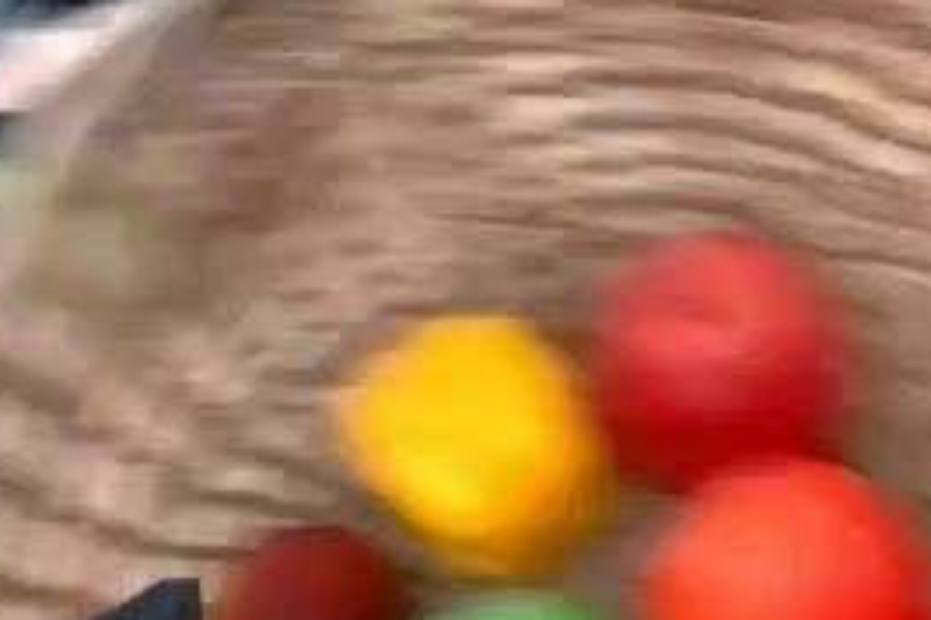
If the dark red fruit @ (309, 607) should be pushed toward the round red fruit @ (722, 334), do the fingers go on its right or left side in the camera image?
left

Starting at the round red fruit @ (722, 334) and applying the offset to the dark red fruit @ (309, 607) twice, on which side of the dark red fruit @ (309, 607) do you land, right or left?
left

